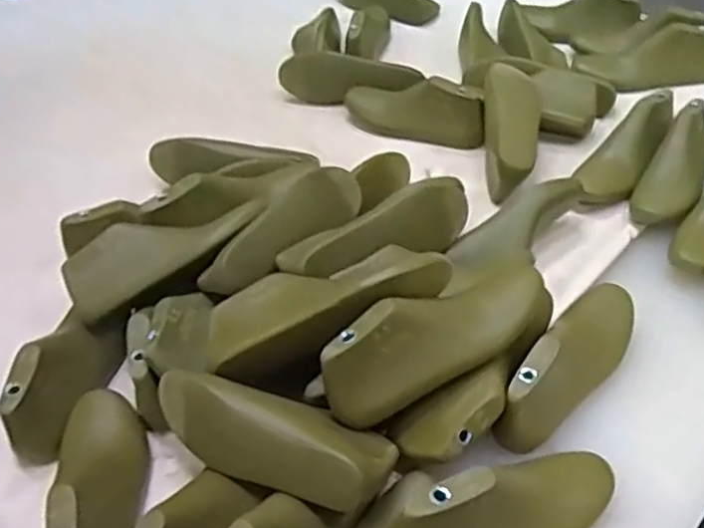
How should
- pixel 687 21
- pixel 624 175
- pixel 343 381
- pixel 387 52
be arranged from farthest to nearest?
pixel 387 52, pixel 687 21, pixel 624 175, pixel 343 381

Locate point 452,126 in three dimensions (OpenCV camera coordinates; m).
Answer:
(0.159, -0.208, 1.102)

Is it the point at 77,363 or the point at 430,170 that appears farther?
the point at 430,170

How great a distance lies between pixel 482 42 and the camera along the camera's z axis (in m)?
1.206

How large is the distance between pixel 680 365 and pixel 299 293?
15.94 inches

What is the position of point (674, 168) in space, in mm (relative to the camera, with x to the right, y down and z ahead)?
(437, -128, 929)

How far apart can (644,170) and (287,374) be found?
0.599 m

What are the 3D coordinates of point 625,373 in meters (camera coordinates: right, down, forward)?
(0.292, 0.116, 0.716)

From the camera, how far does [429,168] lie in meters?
1.056

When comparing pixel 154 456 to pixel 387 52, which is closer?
pixel 154 456

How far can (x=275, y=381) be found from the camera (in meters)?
0.655

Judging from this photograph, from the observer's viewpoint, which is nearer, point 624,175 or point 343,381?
point 343,381

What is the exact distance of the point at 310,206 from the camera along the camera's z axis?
0.819 metres

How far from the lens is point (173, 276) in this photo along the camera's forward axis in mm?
810

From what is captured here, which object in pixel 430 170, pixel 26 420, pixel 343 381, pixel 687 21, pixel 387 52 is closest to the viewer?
pixel 343 381

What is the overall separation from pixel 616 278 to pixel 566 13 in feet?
2.188

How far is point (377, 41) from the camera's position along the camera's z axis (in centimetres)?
137.8

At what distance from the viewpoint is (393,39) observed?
1.382 m

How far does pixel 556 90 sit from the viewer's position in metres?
1.024

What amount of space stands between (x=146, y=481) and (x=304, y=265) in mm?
262

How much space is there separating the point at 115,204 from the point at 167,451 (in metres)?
0.349

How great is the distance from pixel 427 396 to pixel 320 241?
0.202 m

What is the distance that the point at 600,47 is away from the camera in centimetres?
122.0
